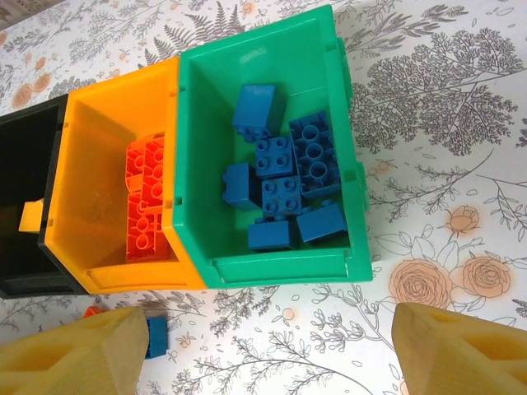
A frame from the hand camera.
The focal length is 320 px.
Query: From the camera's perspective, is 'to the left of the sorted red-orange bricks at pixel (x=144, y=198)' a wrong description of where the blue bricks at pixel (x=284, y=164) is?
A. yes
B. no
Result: A. yes
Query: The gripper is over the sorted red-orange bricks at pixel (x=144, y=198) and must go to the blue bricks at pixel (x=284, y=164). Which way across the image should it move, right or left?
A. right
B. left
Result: A. right
